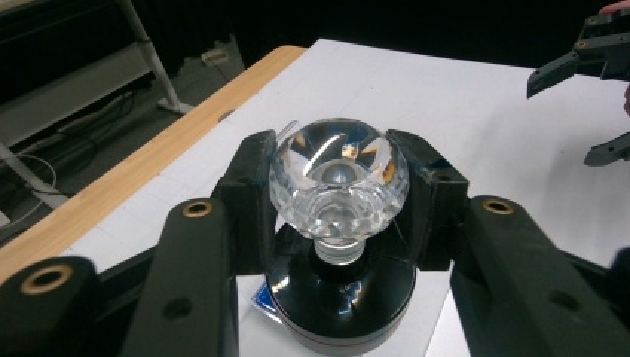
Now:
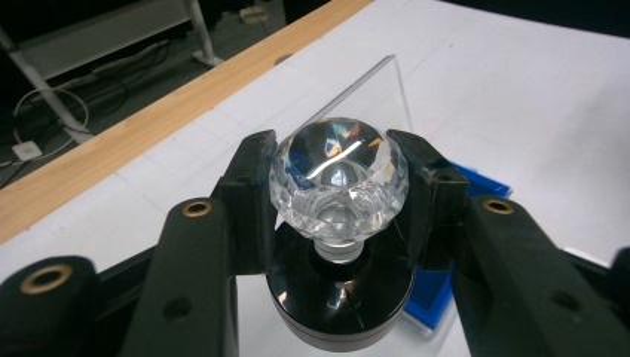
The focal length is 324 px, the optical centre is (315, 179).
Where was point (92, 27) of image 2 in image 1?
[54, 90]
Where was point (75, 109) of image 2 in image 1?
[41, 171]
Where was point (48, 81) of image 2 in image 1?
[12, 147]
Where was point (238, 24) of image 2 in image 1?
[200, 68]
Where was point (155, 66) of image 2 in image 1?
[121, 118]
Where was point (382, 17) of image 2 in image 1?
[312, 66]
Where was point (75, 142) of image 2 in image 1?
[45, 204]
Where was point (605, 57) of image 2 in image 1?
[498, 85]
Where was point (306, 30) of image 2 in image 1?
[247, 85]
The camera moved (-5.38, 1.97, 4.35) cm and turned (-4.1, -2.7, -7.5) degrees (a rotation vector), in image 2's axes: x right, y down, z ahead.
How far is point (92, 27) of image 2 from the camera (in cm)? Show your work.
Same point in image 1: (54, 90)
Lens distortion: small
Corrected for the turn = (54, 90) rotated by (4.1, 2.7, 7.5) degrees = (87, 36)
Shift in y = 36 - 27 = 9 px, too small to triangulate
Depth: about 133.3 cm
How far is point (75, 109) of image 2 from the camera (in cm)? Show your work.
Same point in image 1: (41, 171)
Lens distortion: small
Corrected for the turn = (41, 171) rotated by (4.1, 2.7, 7.5) degrees = (69, 115)
Shift in x = 69 - 75 = -6 px, too small to triangulate
Depth: about 151.4 cm
